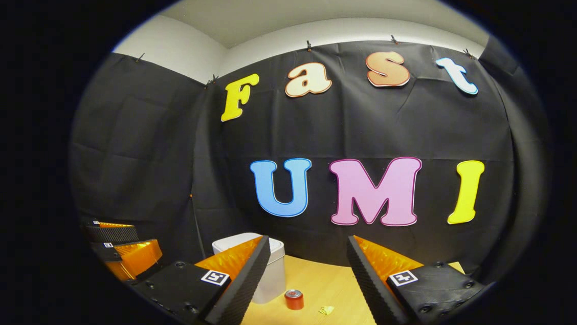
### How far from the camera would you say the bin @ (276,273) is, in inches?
18.3 in or so.

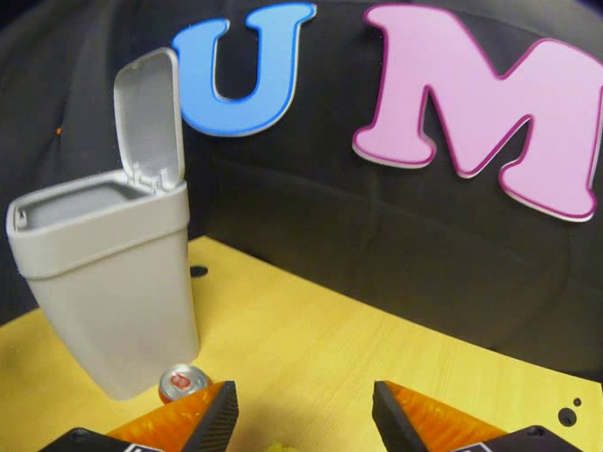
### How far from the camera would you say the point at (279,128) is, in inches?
20.5 in or so.

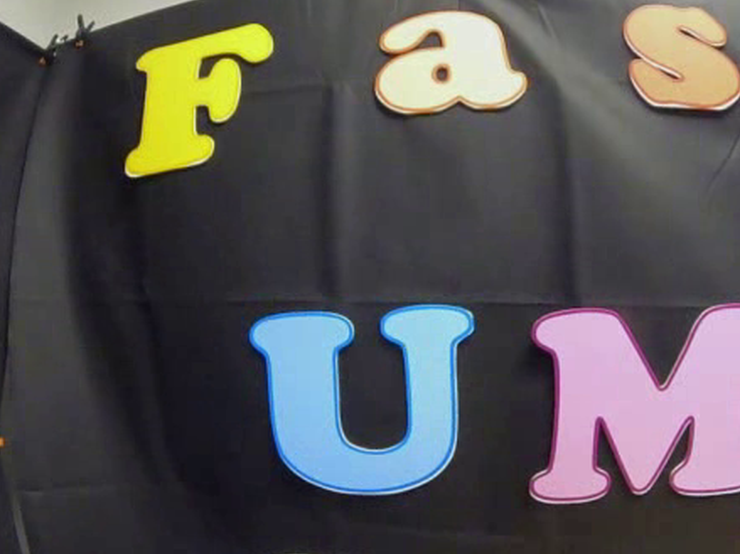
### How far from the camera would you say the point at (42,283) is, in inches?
33.2 in or so.

